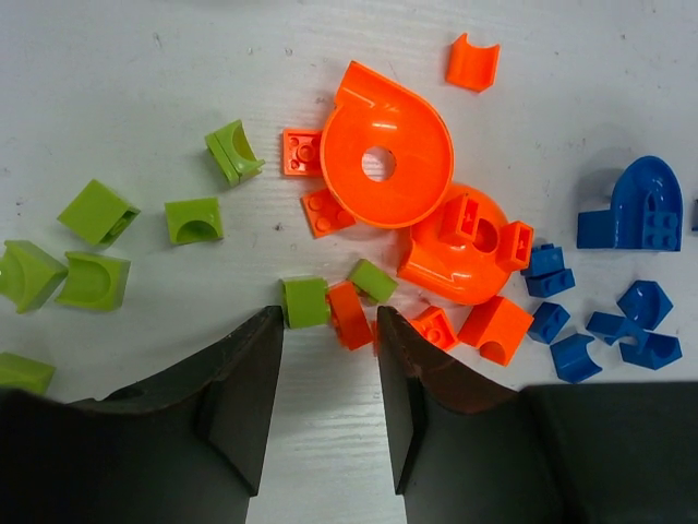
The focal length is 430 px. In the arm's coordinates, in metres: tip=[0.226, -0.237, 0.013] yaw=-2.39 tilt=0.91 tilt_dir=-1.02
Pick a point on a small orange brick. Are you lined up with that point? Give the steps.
Small orange brick: pixel (328, 217)
Going straight down, the gripper lands at: (333, 313)
Offset right in the picture ≈ 0.000 m
Offset up in the picture ≈ 0.035 m
Picture right, in the arm's axes = (cos(yaw), sin(yaw)) = (cos(-2.39), sin(-2.39)) = (-0.731, -0.683)
Picture up, in the arm's axes = (-sin(yaw), cos(yaw)) = (0.683, -0.731)
Move = offset right * picture right + offset up * picture up = 0.000 * (-0.731, -0.683) + 0.035 * (0.683, -0.731) = (0.024, -0.026) m
New position = tip + move = (0.226, -0.237) + (0.024, -0.026) = (0.250, -0.263) m
Length of the move = sqrt(0.024^2 + (-0.026)^2) = 0.035 m
Lined up (within 0.02 m)? 0.035 >= 0.02, so no
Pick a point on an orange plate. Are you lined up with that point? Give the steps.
Orange plate: pixel (376, 114)
Going straight down, the gripper lands at: (333, 313)
Offset right in the picture ≈ 0.014 m
Offset up in the picture ≈ 0.069 m
Picture right, in the arm's axes = (cos(yaw), sin(yaw)) = (cos(-2.39), sin(-2.39)) = (-0.731, -0.683)
Picture up, in the arm's axes = (-sin(yaw), cos(yaw)) = (0.683, -0.731)
Move = offset right * picture right + offset up * picture up = 0.014 * (-0.731, -0.683) + 0.069 * (0.683, -0.731) = (0.037, -0.060) m
New position = tip + move = (0.226, -0.237) + (0.037, -0.060) = (0.263, -0.297) m
Length of the move = sqrt(0.037^2 + (-0.060)^2) = 0.070 m
Lined up (within 0.02 m)? 0.070 >= 0.02, so no
